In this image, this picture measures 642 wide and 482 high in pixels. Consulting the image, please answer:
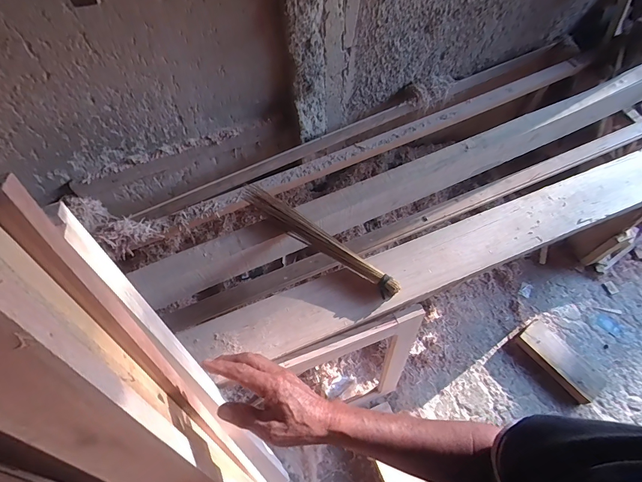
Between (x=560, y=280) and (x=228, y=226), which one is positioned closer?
(x=228, y=226)

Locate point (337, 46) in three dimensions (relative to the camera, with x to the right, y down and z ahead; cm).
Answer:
(4.6, -55.0, 99.6)

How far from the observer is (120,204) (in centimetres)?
115.7

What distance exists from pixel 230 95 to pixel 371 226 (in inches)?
27.53

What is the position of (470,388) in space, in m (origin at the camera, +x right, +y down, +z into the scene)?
(0.575, 0.567, 1.353)

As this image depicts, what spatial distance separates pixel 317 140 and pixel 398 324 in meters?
0.630

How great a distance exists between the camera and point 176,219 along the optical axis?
39.96 inches

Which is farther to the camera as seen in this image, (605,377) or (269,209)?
(605,377)

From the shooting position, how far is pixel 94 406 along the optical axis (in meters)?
0.268

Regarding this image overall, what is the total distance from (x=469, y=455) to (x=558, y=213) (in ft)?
2.469

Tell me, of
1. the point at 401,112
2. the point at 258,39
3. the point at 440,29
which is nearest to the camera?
the point at 258,39

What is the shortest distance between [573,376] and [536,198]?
32.32 inches

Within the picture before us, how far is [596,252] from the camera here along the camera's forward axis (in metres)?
1.554

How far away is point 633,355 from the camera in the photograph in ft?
4.730

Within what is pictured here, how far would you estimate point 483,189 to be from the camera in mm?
1078

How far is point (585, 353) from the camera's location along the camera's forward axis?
1438mm

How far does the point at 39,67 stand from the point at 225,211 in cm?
52.1

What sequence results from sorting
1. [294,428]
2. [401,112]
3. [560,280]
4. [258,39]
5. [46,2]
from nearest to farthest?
[294,428], [46,2], [258,39], [401,112], [560,280]

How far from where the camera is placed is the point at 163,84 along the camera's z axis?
35.83 inches

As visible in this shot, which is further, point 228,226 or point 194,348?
point 228,226

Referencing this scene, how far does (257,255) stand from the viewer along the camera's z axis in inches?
35.81

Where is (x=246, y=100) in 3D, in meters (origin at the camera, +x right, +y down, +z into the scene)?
(-0.222, -0.419, 1.047)

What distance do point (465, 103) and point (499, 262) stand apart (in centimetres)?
62.3
